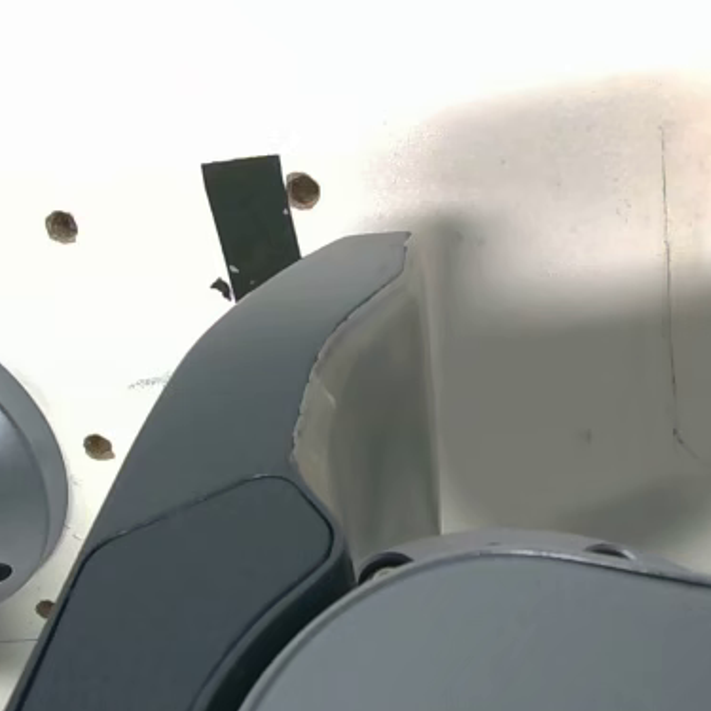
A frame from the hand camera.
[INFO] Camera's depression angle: 63°
